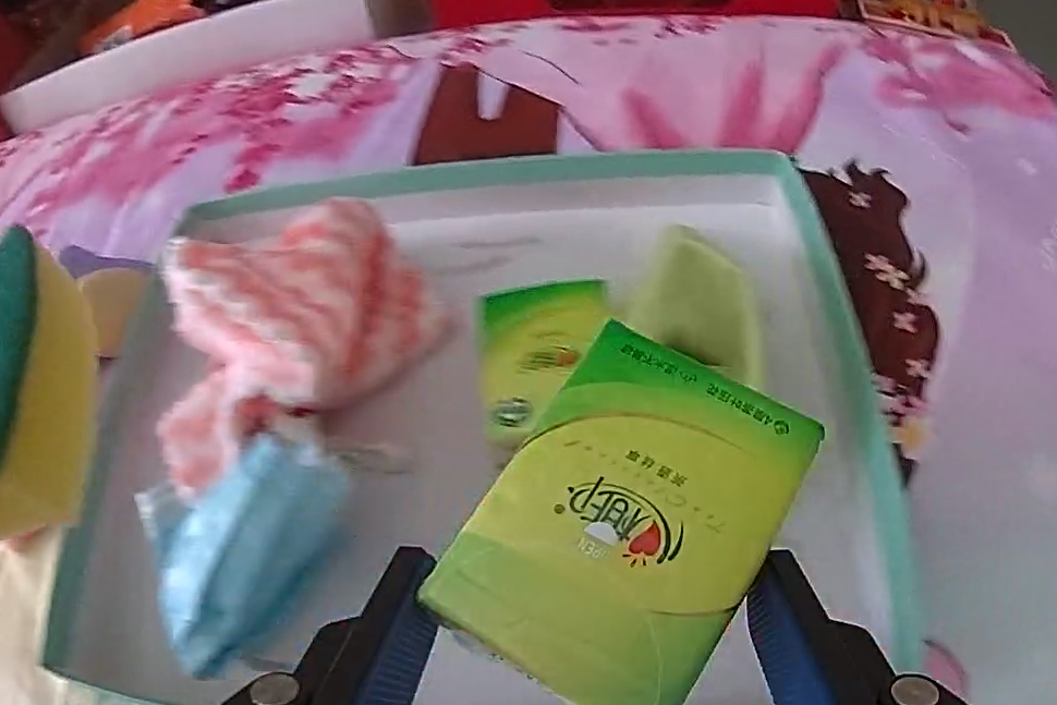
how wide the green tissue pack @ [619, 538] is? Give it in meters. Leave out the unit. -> 0.045
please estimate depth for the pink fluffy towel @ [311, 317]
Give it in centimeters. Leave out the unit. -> 20.2
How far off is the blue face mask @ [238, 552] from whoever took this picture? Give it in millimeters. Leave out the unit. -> 177
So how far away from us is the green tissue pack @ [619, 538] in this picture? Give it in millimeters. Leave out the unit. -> 105
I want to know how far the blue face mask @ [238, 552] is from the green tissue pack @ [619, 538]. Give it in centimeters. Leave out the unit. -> 13.3
